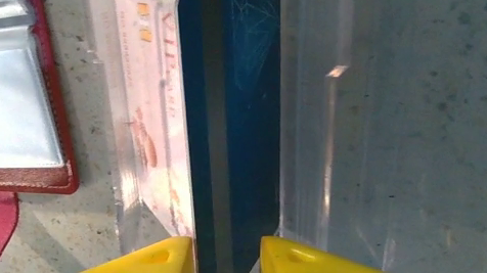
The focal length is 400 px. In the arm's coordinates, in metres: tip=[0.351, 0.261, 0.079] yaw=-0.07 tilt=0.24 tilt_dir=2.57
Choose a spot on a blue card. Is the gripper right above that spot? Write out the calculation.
Blue card: pixel (235, 114)
Spot straight below the gripper: (238, 215)
Gap right in the image ≈ -0.003 m
Gap up in the image ≈ 0.027 m
Image right, in the arm's axes = (cos(yaw), sin(yaw)) = (cos(-0.07), sin(-0.07)) = (0.998, -0.070)
Image up, in the arm's axes = (-sin(yaw), cos(yaw)) = (0.070, 0.998)
Move = gap right × image right + gap up × image up = -0.003 × (0.998, -0.070) + 0.027 × (0.070, 0.998) = (-0.001, 0.027) m
New position = tip + move = (0.351, 0.261) + (-0.001, 0.027) = (0.350, 0.288) m
Length of the move = √((-0.001)² + 0.027²) = 0.027 m
Lined up (within 0.02 m)? 0.027 ≥ 0.02, so no
